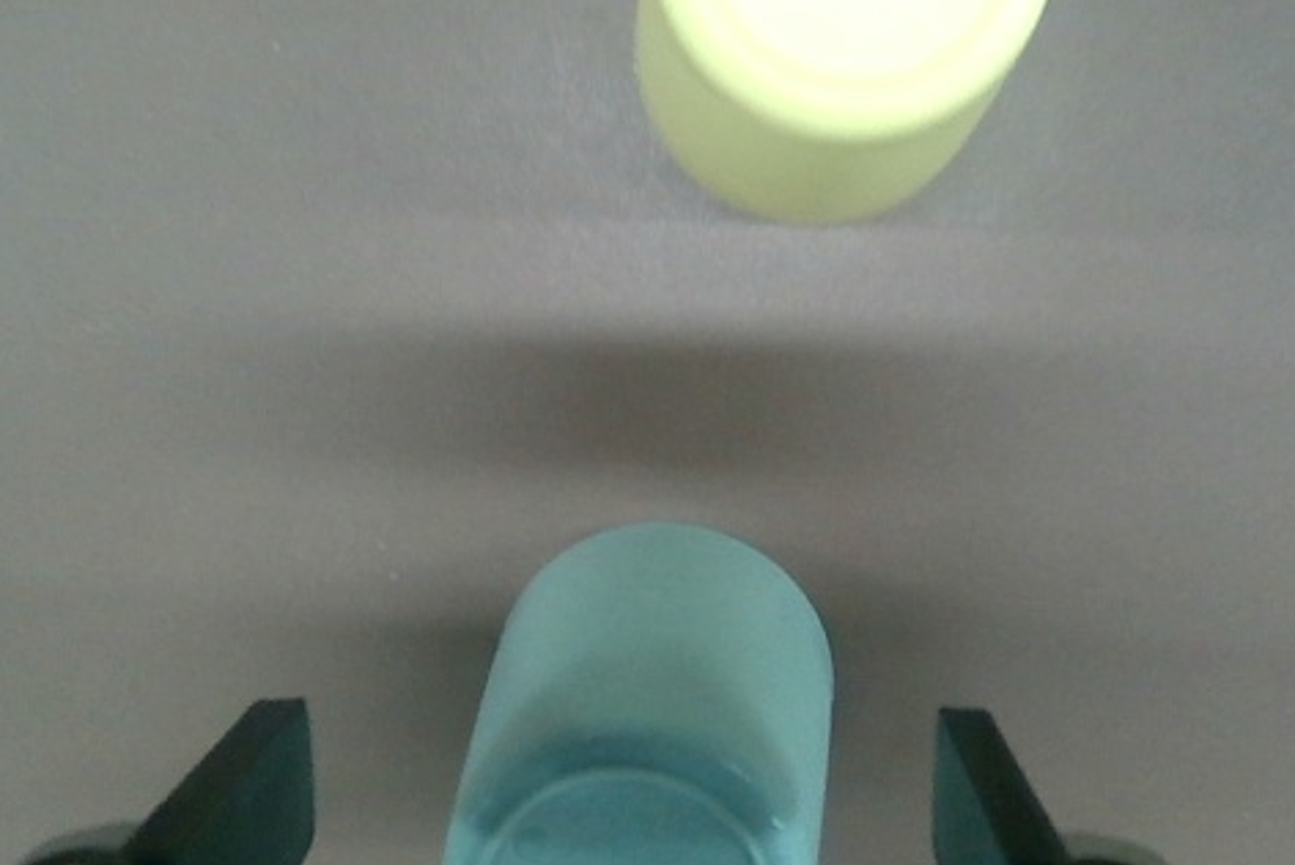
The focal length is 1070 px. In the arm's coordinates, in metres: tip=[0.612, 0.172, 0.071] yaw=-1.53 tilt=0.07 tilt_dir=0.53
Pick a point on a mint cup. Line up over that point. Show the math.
Mint cup: at (632, 844)
Spot straight below the gripper: (633, 734)
Gap right in the image ≈ 0.002 m
Gap up in the image ≈ -0.008 m
Image right, in the arm's axes = (cos(yaw), sin(yaw)) = (cos(-1.53), sin(-1.53)) = (0.041, -0.999)
Image up, in the arm's axes = (-sin(yaw), cos(yaw)) = (0.999, 0.041)
Move = gap right × image right + gap up × image up = 0.002 × (0.041, -0.999) + (-0.008) × (0.999, 0.041) = (-0.008, -0.002) m
New position = tip + move = (0.612, 0.172) + (-0.008, -0.002) = (0.604, 0.170) m
Length of the move = √((-0.008)² + (-0.002)²) = 0.008 m
Lined up before moving (within 0.02 m)? 0.008 < 0.02, so yes
